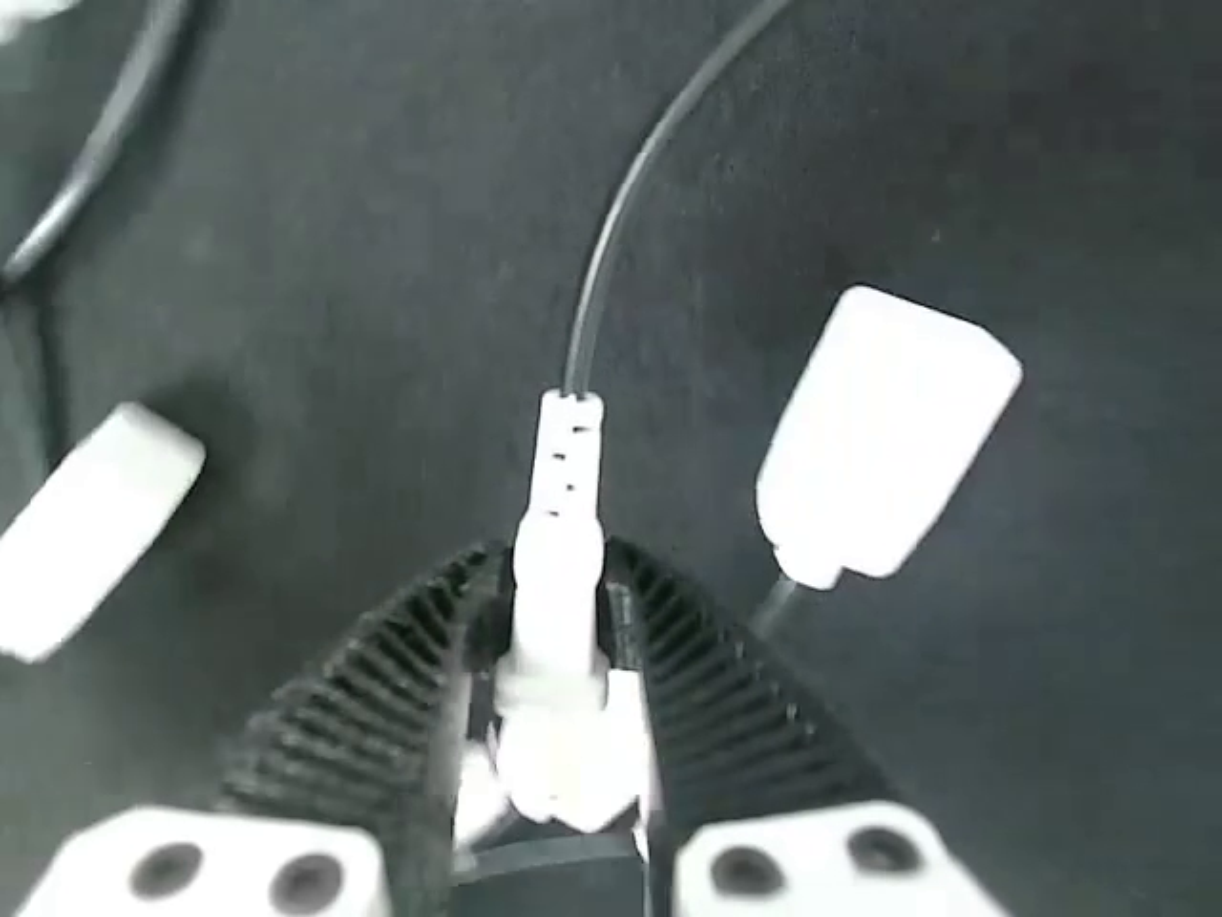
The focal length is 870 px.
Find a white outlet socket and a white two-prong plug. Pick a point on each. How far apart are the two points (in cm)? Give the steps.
White outlet socket: at (888, 436), depth ≈ 15.7 cm
White two-prong plug: at (562, 478), depth ≈ 13.3 cm
Difference across the image ≈ 5.8 cm
Depth difference = 15.7 − 13.3 = 2.4 cm
Distance = √(difference across the image² + depth difference²) = √(5.8² + 2.4²) = 6.3 cm
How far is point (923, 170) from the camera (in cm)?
15.8
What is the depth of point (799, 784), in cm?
8.6
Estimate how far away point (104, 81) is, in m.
0.17
